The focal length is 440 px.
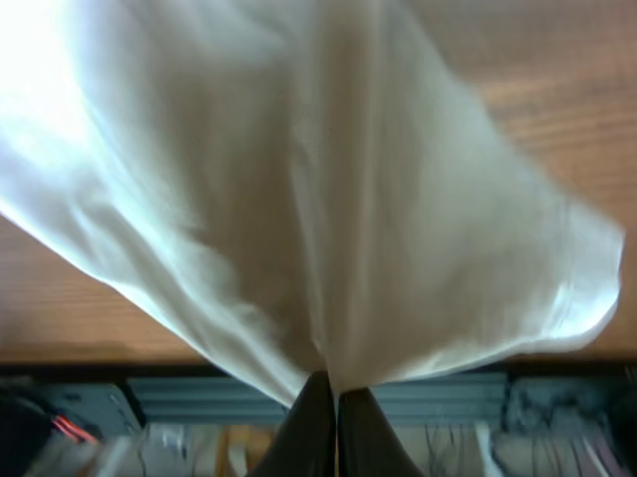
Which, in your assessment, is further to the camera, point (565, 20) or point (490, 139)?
point (490, 139)

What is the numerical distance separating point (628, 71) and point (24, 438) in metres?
0.492

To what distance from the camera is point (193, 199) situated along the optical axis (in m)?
0.267

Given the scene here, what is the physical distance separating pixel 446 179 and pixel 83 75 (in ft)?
0.713

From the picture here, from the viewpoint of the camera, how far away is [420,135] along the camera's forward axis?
244 millimetres

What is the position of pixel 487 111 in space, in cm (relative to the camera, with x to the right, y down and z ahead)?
(9.4, -7.1, 23.6)

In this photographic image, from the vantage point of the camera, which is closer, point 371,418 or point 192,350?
point 371,418

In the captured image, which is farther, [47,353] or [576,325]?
[47,353]

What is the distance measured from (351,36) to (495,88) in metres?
0.083

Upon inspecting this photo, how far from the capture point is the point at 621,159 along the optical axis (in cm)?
24.1

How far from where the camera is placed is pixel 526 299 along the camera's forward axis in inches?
11.04

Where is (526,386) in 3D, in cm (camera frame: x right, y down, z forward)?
(15.6, 11.1, 31.9)

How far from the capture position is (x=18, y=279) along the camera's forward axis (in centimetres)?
33.9

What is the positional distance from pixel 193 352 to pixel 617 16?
354 millimetres

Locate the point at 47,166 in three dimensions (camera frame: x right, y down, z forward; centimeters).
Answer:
(-17.2, -4.6, 28.0)

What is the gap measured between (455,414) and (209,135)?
0.904 feet

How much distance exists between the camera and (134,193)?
0.272 meters

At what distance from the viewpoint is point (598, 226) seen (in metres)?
0.259

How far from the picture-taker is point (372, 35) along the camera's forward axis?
0.213 m

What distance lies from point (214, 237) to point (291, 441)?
0.221 m

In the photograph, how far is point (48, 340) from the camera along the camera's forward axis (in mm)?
370

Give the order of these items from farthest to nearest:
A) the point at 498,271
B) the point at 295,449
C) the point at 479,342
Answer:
the point at 479,342, the point at 498,271, the point at 295,449

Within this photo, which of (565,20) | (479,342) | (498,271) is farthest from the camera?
(479,342)
